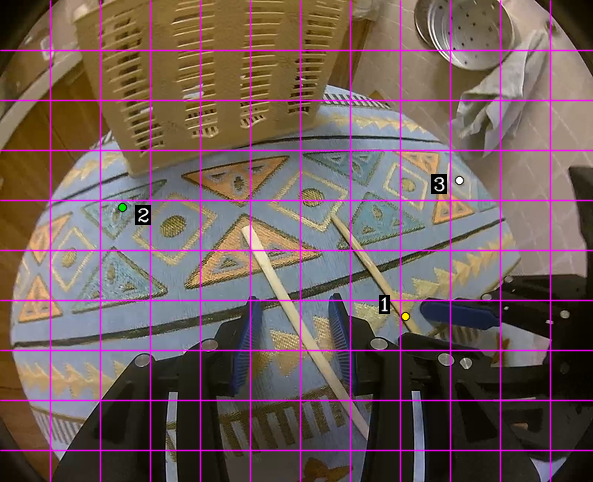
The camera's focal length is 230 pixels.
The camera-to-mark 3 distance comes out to 225 mm.
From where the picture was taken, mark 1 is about 142 mm away.
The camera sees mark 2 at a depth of 139 mm.
